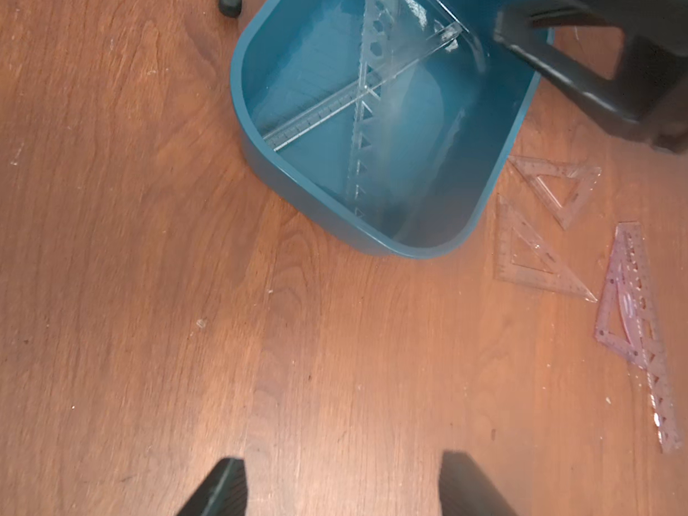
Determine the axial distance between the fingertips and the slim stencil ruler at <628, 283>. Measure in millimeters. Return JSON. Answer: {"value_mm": 251}
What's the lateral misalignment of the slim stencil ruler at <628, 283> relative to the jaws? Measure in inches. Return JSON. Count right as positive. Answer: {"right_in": 10.8}
